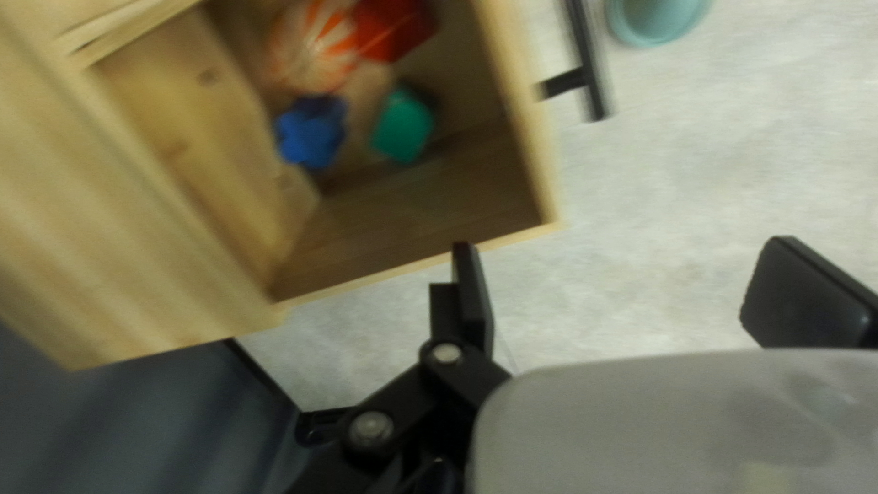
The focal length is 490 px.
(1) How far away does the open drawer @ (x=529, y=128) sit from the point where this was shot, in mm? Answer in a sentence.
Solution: The open drawer @ (x=529, y=128) sits 202 mm from the camera.
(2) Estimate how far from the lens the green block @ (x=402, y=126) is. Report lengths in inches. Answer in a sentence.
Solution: From the lens, the green block @ (x=402, y=126) is about 13 in away.
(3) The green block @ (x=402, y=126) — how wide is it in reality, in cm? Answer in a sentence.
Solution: From the image, the width of the green block @ (x=402, y=126) is estimated at 3 cm.
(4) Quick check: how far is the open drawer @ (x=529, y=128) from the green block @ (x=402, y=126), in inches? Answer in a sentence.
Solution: Measured point to point, the open drawer @ (x=529, y=128) and the green block @ (x=402, y=126) are 6 in apart.
